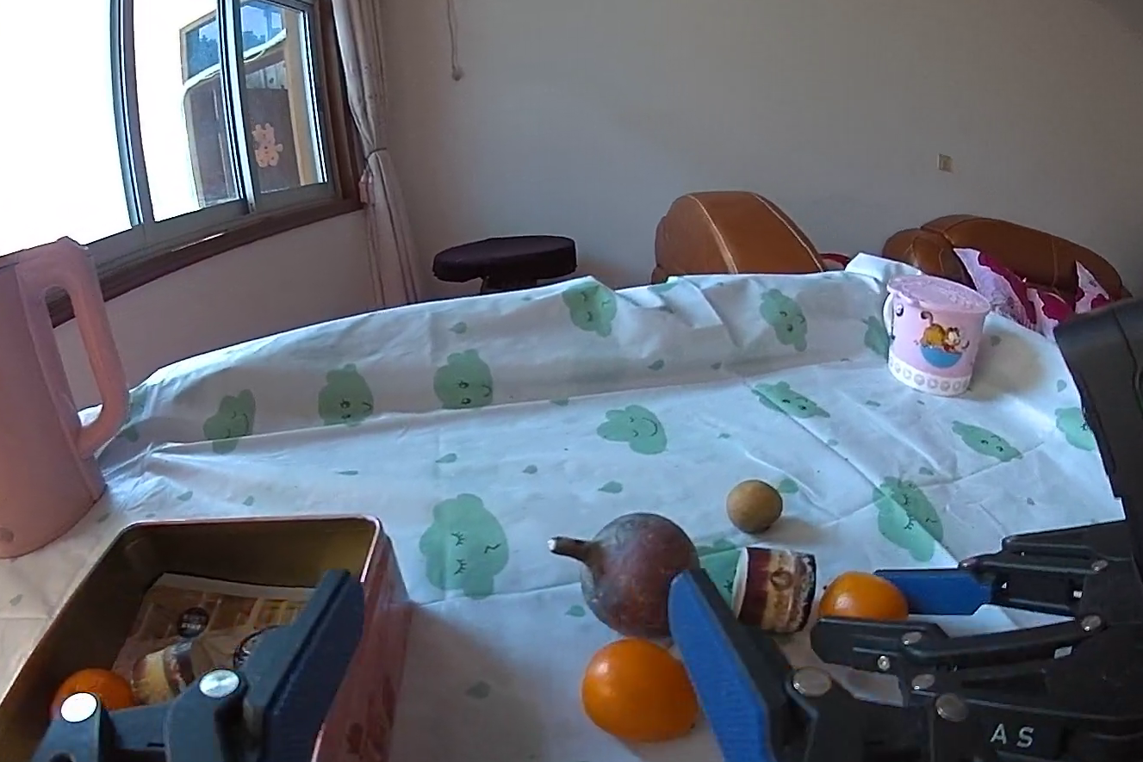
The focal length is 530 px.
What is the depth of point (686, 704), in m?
0.148
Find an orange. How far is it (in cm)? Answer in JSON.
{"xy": [637, 689], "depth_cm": 14.8}
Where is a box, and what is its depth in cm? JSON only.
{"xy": [269, 549], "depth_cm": 21.8}
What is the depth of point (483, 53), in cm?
197.1
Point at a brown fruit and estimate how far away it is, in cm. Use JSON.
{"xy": [632, 560], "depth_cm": 17.8}
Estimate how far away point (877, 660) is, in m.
0.127
